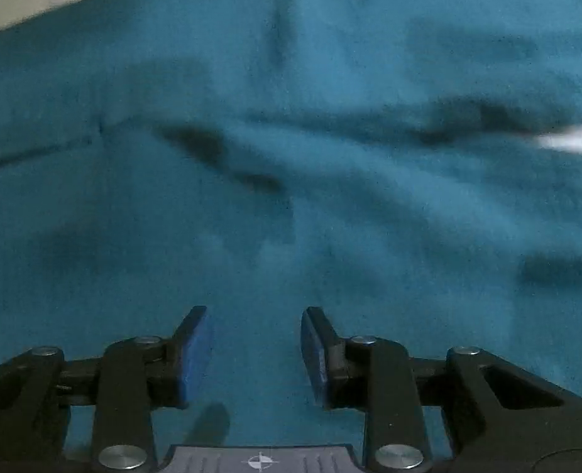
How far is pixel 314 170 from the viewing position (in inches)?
9.68

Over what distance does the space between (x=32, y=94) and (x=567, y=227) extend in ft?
1.133

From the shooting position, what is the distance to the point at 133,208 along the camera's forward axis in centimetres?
23.8

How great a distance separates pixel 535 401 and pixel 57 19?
1.238 ft

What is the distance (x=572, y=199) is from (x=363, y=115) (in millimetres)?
133

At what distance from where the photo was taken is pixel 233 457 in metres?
0.063

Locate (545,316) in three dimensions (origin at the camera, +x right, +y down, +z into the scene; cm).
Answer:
(13.0, 4.2, 21.6)

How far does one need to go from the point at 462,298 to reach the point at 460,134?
9.9 cm

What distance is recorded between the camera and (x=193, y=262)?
0.229 metres

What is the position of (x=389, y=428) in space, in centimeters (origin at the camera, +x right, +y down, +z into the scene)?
(1.6, 3.1, 7.1)

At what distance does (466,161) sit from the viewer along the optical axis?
0.253 m

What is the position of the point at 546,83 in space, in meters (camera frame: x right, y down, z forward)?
(0.174, -0.100, 0.276)

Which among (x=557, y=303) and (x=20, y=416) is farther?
(x=557, y=303)

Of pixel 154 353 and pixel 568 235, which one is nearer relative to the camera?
pixel 154 353

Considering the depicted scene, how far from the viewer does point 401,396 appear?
0.265 ft

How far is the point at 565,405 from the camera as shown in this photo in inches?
2.75

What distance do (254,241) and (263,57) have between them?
125 mm

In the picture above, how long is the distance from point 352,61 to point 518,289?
16.7 cm

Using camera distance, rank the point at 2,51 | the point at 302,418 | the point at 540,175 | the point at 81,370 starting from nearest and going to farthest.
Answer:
1. the point at 81,370
2. the point at 302,418
3. the point at 540,175
4. the point at 2,51

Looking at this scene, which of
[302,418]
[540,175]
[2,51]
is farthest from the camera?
[2,51]

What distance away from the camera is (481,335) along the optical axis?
214 millimetres

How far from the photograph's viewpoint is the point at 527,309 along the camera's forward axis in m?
0.218
